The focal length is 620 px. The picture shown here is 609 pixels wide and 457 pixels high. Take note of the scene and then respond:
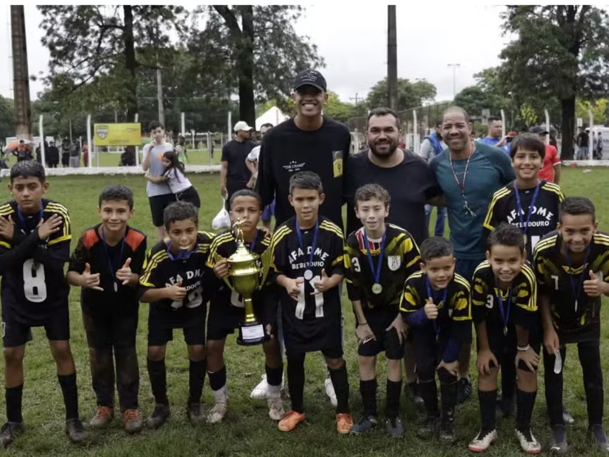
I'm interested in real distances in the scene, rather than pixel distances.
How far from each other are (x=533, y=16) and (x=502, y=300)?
32.5 metres

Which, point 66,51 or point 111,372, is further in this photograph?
point 66,51

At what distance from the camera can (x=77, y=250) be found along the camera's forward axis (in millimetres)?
4113

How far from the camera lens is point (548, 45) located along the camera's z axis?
103 ft

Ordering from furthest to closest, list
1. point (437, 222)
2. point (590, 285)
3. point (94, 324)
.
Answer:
1. point (437, 222)
2. point (94, 324)
3. point (590, 285)

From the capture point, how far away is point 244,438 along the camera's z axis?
13.7 ft

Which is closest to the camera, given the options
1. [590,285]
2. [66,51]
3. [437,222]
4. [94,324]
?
[590,285]

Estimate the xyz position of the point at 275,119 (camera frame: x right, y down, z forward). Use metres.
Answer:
(-1.33, -4.98, 28.11)

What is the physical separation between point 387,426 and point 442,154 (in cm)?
198

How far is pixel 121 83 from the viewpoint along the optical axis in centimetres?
2795

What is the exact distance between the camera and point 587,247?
143 inches

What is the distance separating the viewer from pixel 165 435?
13.6ft

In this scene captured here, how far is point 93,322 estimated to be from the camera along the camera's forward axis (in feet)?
13.9

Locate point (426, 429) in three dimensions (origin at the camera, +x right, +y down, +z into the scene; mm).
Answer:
(809, 1332, 4086)

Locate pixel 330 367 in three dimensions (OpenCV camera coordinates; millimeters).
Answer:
(178, 951, 4230)

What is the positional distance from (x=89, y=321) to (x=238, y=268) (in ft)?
3.82

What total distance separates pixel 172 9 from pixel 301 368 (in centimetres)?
2828

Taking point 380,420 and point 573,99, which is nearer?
point 380,420

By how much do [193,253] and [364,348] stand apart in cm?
132

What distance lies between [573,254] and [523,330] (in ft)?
1.83

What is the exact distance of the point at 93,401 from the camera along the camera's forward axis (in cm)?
477

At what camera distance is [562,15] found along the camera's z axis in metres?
32.6
